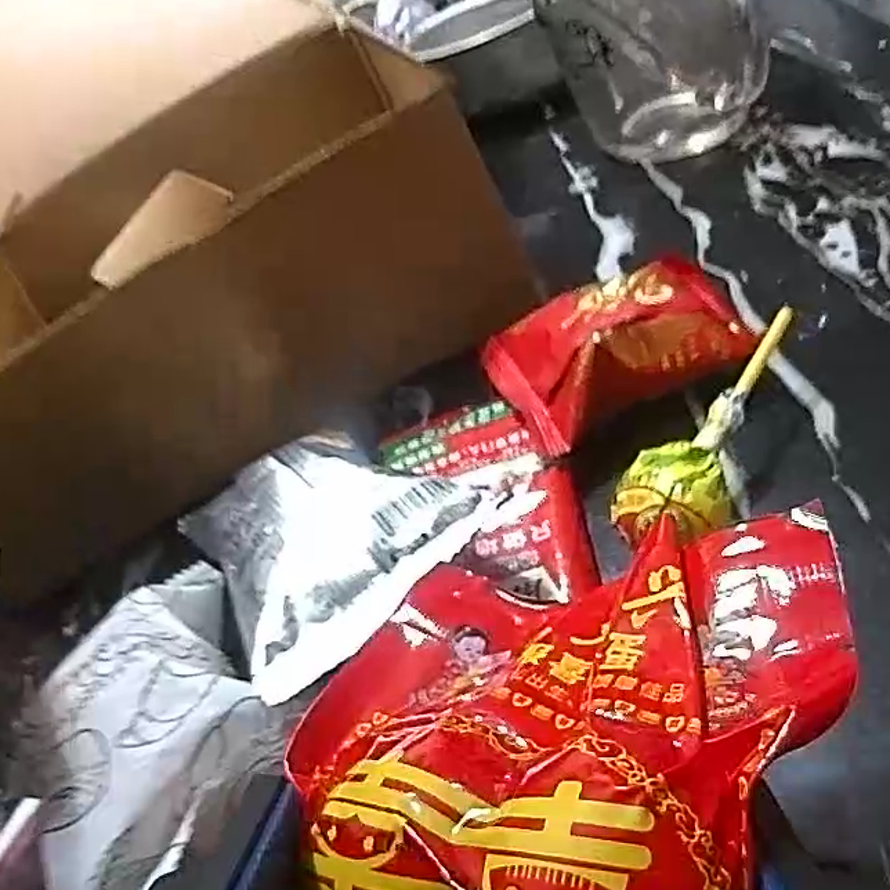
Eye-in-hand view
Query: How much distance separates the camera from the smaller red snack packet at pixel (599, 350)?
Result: 21.6 cm
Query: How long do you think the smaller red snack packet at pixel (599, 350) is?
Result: 6.6 cm
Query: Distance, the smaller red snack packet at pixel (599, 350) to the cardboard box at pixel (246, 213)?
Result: 11.0 cm
